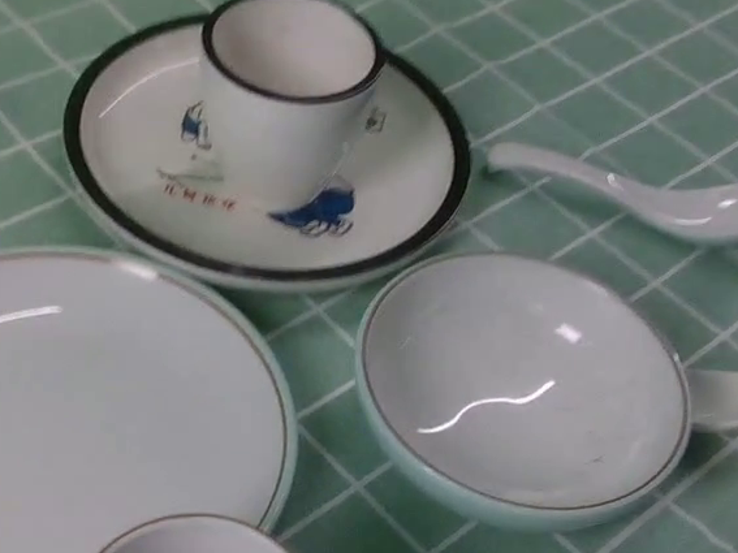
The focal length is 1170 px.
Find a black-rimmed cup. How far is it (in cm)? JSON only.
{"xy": [293, 51], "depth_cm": 50.9}
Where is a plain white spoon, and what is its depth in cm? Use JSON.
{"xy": [715, 214], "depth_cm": 56.3}
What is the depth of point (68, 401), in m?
0.45
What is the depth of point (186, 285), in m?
0.48
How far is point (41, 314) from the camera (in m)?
0.47
